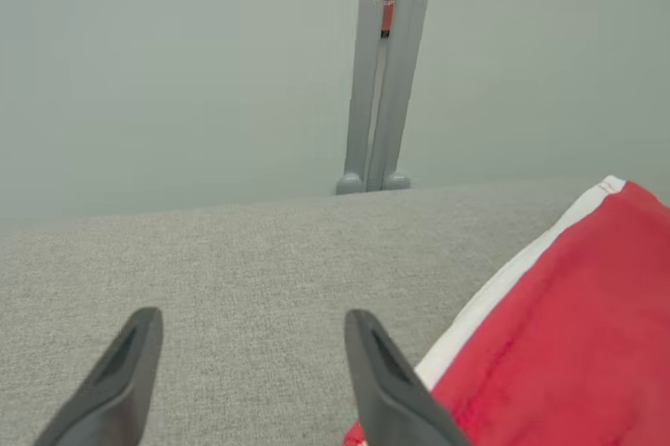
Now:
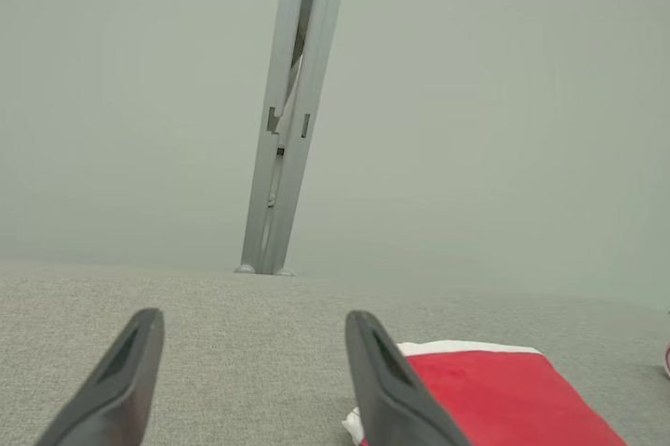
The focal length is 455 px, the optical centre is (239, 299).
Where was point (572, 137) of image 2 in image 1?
out of view
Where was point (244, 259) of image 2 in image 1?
[348, 168]
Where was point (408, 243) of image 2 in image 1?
[553, 119]
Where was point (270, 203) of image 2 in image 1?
[377, 94]
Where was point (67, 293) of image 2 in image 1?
[182, 257]
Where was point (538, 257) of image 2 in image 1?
out of view
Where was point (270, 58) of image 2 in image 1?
out of view
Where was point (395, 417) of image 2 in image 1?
on the gripper
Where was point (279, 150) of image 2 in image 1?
[386, 19]
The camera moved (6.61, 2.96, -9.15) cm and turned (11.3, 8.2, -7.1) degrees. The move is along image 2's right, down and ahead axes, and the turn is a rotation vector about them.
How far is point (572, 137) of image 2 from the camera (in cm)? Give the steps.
Match in image 1: out of view, so can't triangulate
Depth by eye ≈ 76.3 cm
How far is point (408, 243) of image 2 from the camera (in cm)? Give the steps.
Match in image 1: (553, 119)
Lens distortion: too large to triangulate
Depth by eye ≈ 82.5 cm
